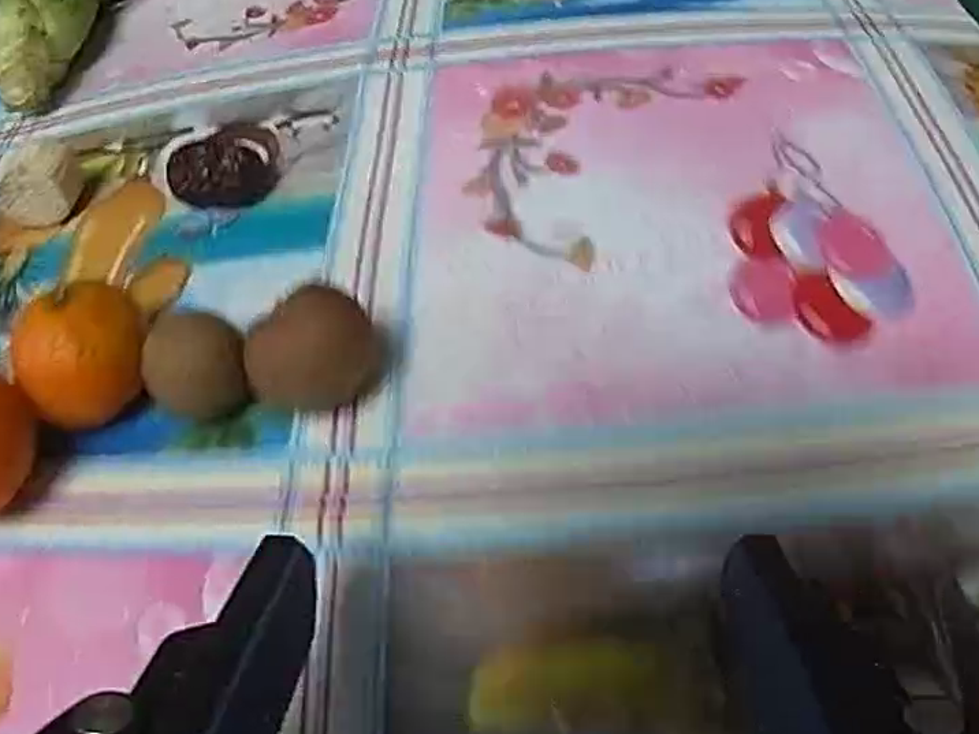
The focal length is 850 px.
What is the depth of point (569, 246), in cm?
17.7
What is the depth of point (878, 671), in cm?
8.1
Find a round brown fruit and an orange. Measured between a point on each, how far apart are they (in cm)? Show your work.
Round brown fruit: pixel (193, 350), depth: about 14.9 cm
Orange: pixel (79, 338), depth: about 14.7 cm
Difference across the image: about 2.4 cm
Depth difference = 14.9 - 14.7 = 0.2 cm
Straight-line distance = sqrt(difference across the image^2 + depth difference^2) = sqrt(2.4^2 + 0.2^2) = 2.4 cm
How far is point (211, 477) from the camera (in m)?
0.150
